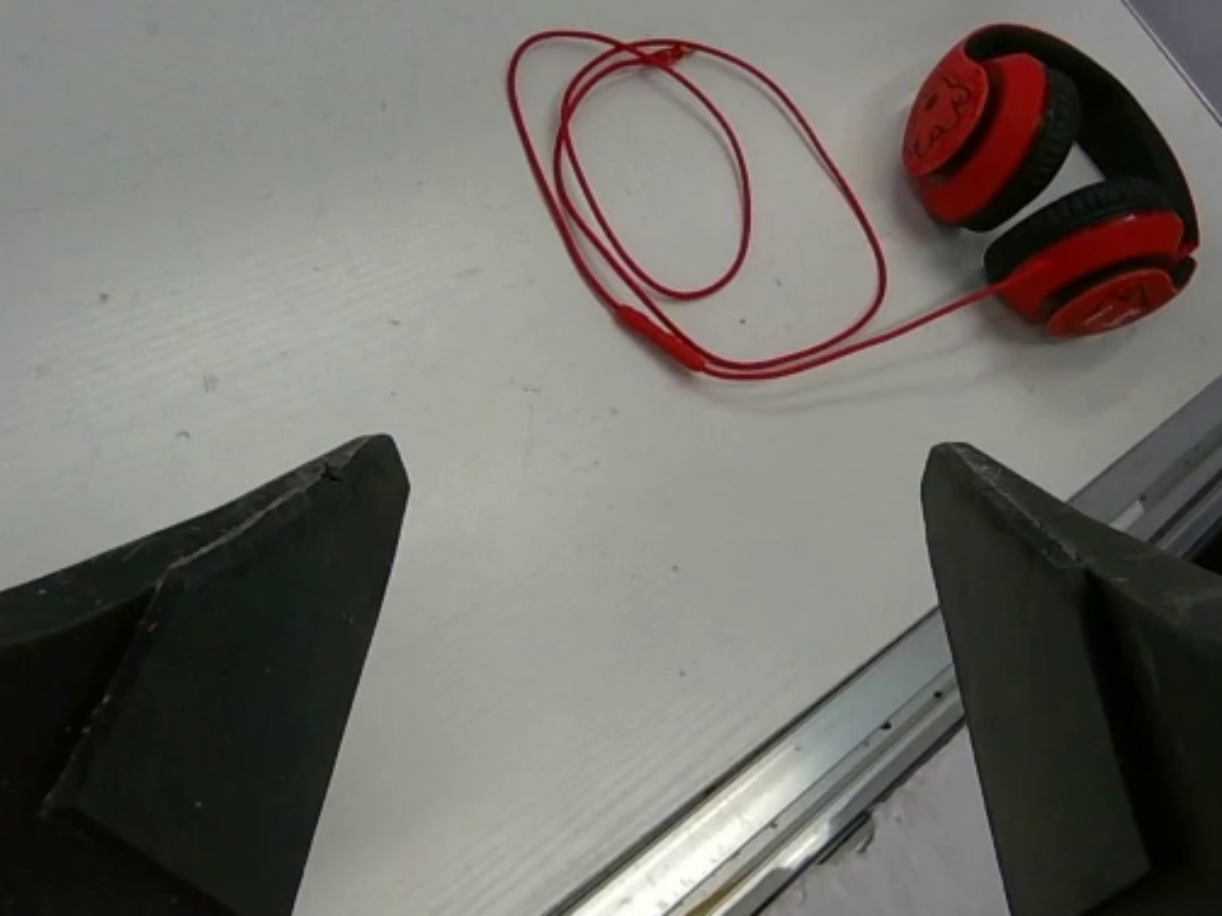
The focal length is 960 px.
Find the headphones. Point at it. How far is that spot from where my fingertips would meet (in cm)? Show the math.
Where the fingertips would meet: at (659, 461), depth ≈ 14.9 cm
Headphones: at (1096, 258), depth ≈ 42.9 cm
Forward = object depth − fingertip depth = 42.9 − 14.9 = 28.0 cm
Right of the fingertips ≈ 18.7 cm
Down from the fingertips ≈ -6.0 cm
Straight-line distance = √(forward² + right² + down²) = √(28.0² + 18.7² + (-6.0)²) = 34.2 cm
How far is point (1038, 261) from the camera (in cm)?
44.2
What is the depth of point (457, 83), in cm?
41.4
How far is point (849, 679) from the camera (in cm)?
36.8
